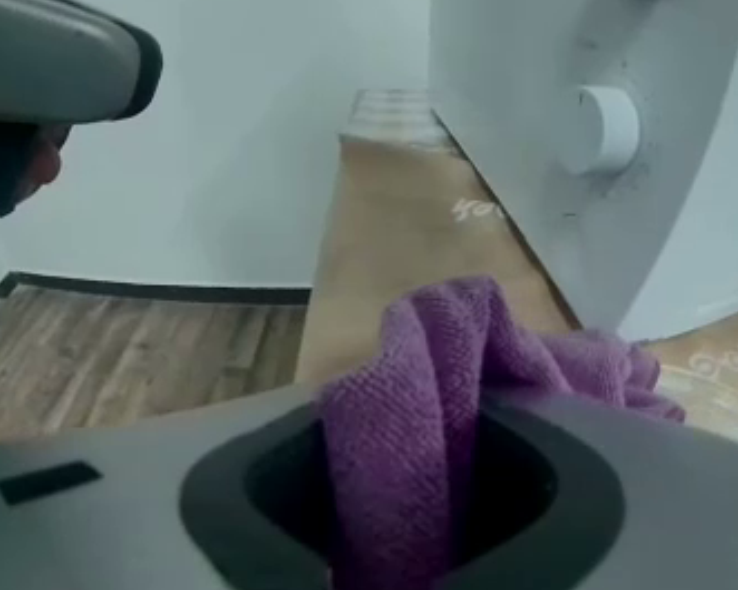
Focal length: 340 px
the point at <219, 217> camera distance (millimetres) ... 983
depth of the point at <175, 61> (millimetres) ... 649
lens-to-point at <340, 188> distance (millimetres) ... 310
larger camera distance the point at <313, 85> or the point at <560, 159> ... point at <313, 85>
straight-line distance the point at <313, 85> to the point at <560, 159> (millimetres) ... 744
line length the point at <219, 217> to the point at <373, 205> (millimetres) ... 854
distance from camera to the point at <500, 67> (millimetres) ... 196
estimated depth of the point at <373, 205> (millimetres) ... 282
